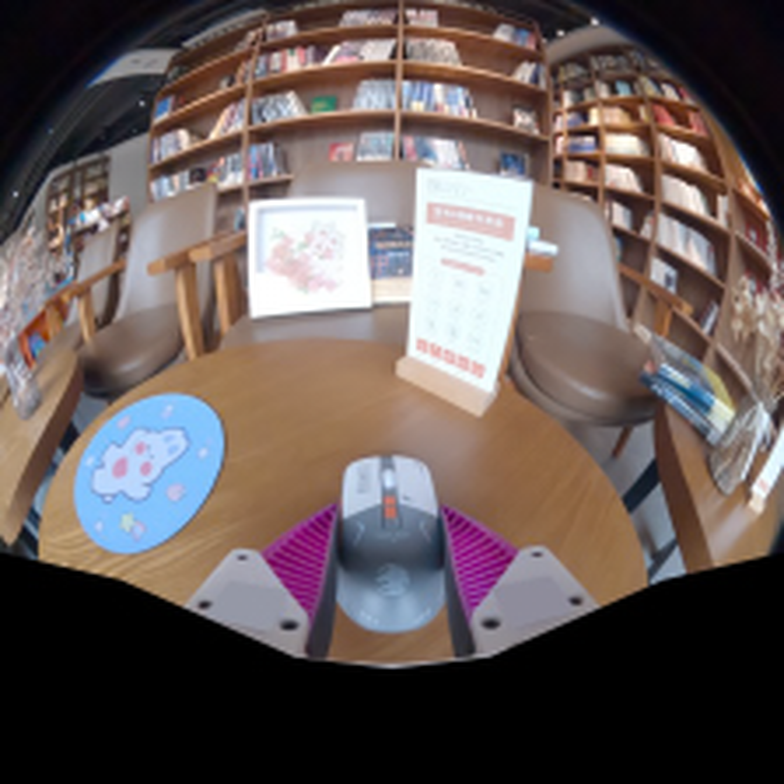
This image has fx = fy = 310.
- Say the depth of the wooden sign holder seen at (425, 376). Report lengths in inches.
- 12.4 in.
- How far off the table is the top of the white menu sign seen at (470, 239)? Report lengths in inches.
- 8.2 in.
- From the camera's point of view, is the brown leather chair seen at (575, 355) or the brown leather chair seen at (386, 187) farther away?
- The brown leather chair seen at (386, 187).
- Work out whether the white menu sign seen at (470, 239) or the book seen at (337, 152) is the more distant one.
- The book.
